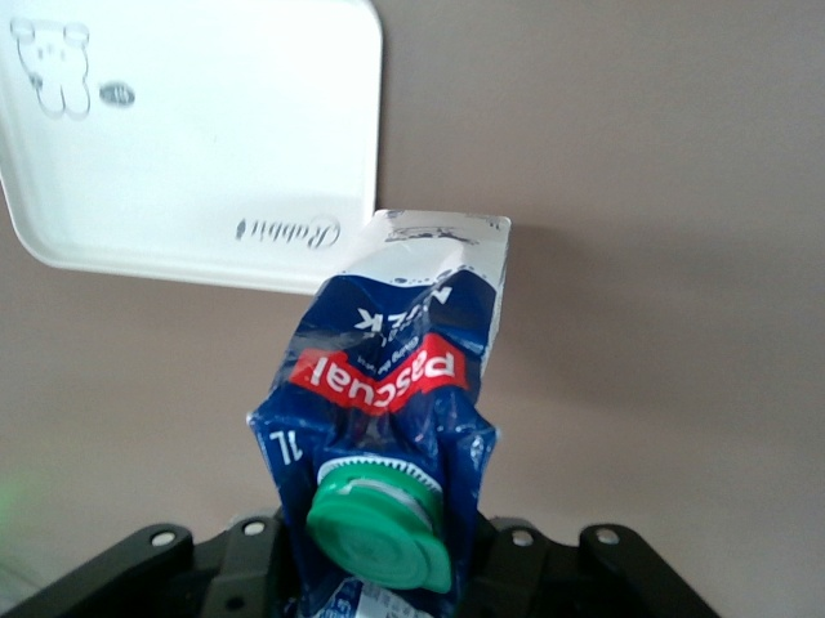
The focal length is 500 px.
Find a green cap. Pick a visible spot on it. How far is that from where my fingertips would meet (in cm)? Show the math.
Where the fingertips would meet: at (382, 492), depth ≈ 16.4 cm
Green cap: at (374, 520), depth ≈ 10.5 cm
Forward = object depth − fingertip depth = 10.5 − 16.4 = -5.9 cm
Right of the fingertips ≈ 0.2 cm
Down from the fingertips ≈ -1.5 cm
Total distance = √(forward² + right² + down²) = √((-5.9)² + 0.2² + (-1.5)²) = 6.1 cm
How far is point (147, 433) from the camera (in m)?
0.507
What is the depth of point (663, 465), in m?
0.454
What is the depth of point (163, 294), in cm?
44.0
